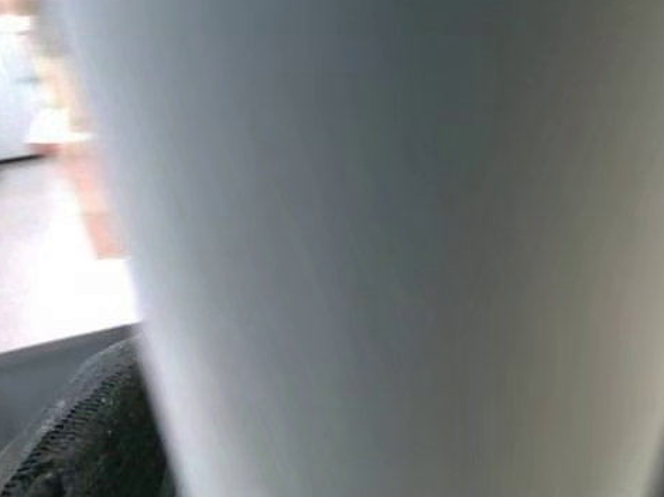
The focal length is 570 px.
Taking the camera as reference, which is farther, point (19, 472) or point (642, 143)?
point (19, 472)

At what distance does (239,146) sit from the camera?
0.039 metres

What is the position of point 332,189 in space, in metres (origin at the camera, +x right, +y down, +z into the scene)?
(0.000, -0.004, 0.040)

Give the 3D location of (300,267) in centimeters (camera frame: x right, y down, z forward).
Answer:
(-0.2, 0.1, 4.3)

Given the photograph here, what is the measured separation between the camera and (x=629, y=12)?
0.034 m

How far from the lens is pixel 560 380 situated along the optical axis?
0.148ft

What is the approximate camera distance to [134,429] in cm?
6.9

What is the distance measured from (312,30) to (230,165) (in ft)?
0.035

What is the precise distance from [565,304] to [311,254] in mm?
19

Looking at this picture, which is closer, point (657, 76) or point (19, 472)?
point (657, 76)

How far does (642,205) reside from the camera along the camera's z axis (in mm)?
39

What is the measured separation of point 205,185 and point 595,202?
0.089 ft

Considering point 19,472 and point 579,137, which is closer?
point 579,137

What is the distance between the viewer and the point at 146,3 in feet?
0.117

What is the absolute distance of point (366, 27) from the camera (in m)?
0.035

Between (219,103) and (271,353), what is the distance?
0.020m

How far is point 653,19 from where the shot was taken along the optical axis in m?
0.035

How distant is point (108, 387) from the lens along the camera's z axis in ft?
0.227

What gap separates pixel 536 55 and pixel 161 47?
23 mm

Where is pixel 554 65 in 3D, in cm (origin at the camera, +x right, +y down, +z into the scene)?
(1.4, -1.1, 3.5)

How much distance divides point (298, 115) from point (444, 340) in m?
0.020
